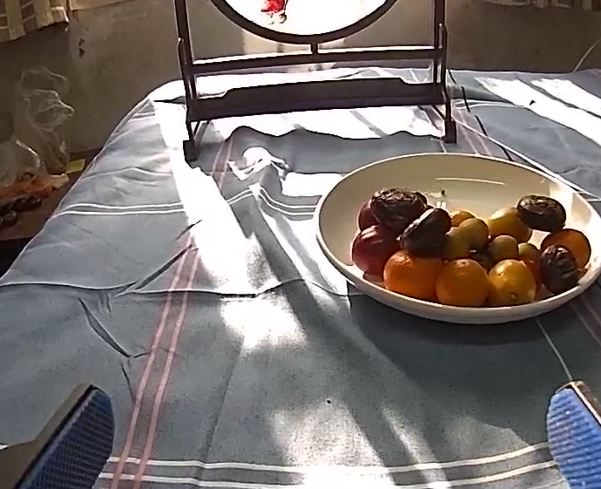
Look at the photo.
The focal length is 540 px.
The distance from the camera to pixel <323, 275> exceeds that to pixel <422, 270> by 2.7 inches.
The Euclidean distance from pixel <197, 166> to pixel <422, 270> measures 14.1 inches.
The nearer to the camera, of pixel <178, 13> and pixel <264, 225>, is pixel <264, 225>.
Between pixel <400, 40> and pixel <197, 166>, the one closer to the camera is pixel <197, 166>.
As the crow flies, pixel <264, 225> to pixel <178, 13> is 13.7 inches.
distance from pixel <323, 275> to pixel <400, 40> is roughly 41.6 inches
